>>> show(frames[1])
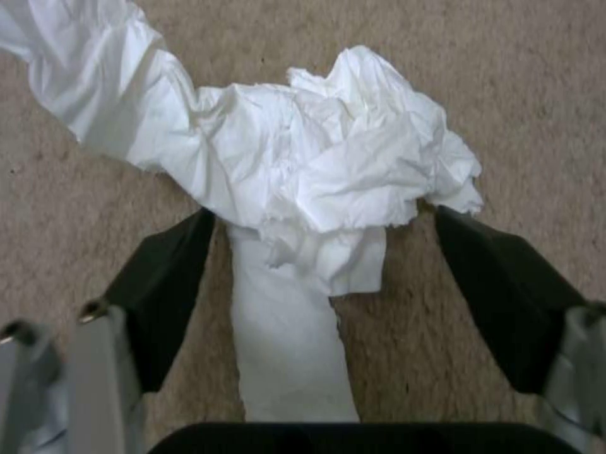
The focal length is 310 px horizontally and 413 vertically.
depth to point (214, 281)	124 millimeters
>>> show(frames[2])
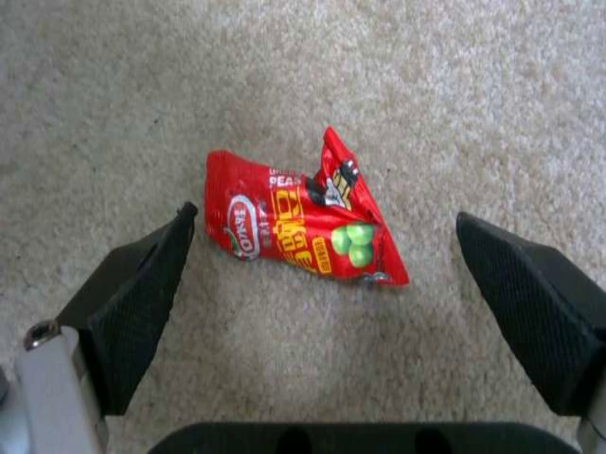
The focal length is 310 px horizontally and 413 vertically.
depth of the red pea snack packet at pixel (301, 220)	113 millimeters
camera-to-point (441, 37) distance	165 millimeters
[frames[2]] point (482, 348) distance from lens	124 millimeters
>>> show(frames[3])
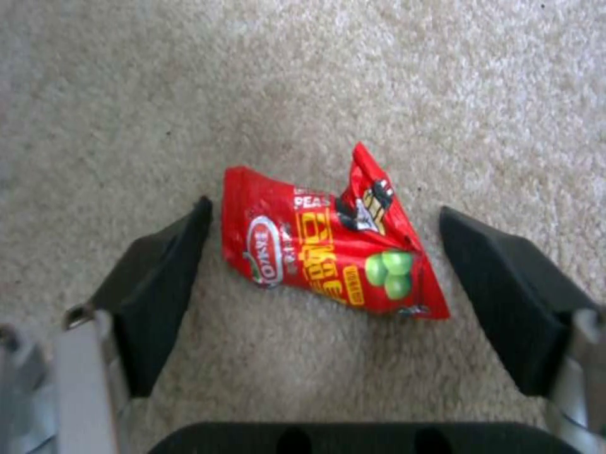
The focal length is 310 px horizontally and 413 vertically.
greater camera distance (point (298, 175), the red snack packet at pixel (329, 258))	Point (298, 175)
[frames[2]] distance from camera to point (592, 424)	68 millimeters
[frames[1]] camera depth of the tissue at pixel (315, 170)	116 millimeters
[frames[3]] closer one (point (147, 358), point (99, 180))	Point (147, 358)
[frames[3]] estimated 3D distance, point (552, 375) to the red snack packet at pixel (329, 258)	63 millimeters
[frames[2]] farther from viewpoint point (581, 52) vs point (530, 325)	Point (581, 52)
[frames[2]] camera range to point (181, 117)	144 millimeters
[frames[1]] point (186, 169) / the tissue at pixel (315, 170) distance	49 millimeters
